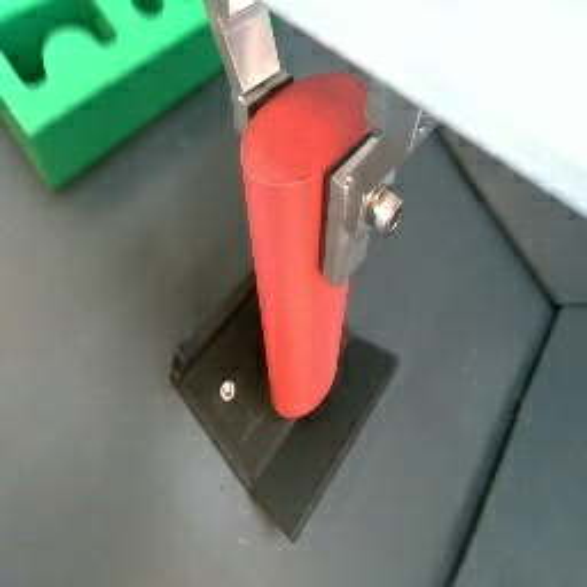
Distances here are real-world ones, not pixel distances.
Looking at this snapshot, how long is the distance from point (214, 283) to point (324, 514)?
149 mm

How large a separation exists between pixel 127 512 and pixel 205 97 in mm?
241

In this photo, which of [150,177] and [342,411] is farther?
[150,177]

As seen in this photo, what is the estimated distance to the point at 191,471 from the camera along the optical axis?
0.761 ft

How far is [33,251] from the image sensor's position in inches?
9.08

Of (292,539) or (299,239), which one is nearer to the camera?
(299,239)

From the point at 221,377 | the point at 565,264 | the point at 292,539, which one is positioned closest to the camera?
the point at 292,539

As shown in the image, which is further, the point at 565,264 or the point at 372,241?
the point at 565,264

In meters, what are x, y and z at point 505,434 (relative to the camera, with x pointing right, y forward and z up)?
(0.201, 0.325, -0.097)

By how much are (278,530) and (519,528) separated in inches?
7.44

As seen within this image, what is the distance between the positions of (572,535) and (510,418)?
0.269 feet

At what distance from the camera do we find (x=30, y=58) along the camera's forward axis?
0.775 feet

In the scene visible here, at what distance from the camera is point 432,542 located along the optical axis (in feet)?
0.905

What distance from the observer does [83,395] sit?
0.222 metres

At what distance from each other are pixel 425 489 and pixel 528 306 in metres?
0.200

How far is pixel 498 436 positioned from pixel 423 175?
0.657ft

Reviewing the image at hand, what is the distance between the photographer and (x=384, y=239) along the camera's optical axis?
0.329 metres

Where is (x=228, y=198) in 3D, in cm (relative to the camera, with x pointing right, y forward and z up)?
(-4.7, 28.6, 5.7)

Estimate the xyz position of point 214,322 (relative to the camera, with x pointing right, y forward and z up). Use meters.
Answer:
(-0.040, 0.197, -0.012)

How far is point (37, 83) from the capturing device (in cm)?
25.0

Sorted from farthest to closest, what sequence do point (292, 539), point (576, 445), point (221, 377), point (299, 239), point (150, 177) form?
1. point (576, 445)
2. point (150, 177)
3. point (221, 377)
4. point (292, 539)
5. point (299, 239)

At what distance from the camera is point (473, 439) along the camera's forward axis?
311mm

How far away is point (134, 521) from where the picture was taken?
215 millimetres
